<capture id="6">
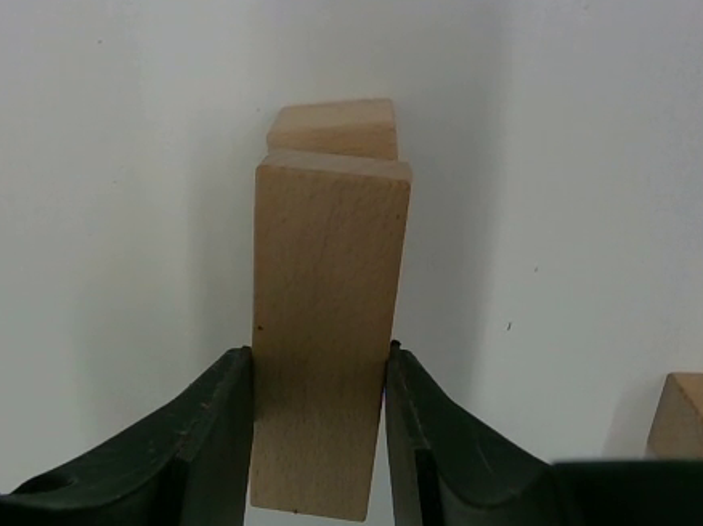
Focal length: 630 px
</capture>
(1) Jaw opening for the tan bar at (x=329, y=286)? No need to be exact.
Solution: approximately 3 centimetres
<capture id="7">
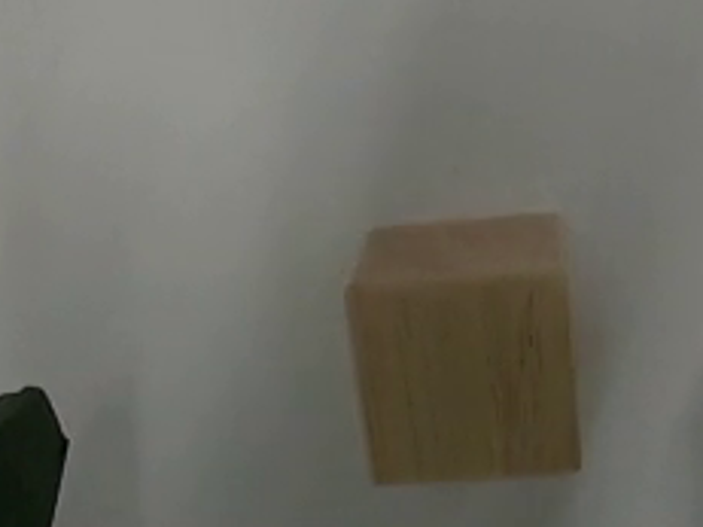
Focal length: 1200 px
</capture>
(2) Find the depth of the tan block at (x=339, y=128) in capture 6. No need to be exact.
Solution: approximately 14 centimetres
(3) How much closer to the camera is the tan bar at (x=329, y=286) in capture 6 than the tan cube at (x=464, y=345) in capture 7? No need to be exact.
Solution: 3 centimetres
